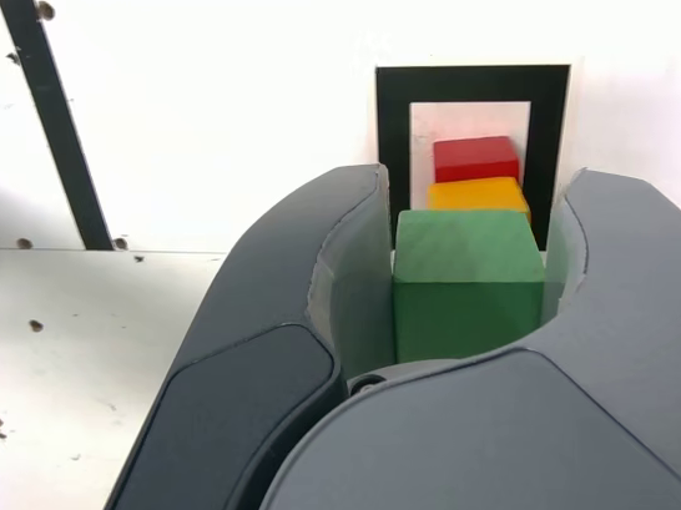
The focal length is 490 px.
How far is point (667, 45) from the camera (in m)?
0.23
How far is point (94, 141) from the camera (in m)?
0.27
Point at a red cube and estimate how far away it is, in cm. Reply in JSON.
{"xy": [469, 157], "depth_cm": 23.3}
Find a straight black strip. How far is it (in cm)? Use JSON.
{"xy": [18, 4], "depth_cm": 24.5}
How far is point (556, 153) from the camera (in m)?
0.26
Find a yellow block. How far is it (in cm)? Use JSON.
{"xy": [488, 193], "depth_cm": 21.6}
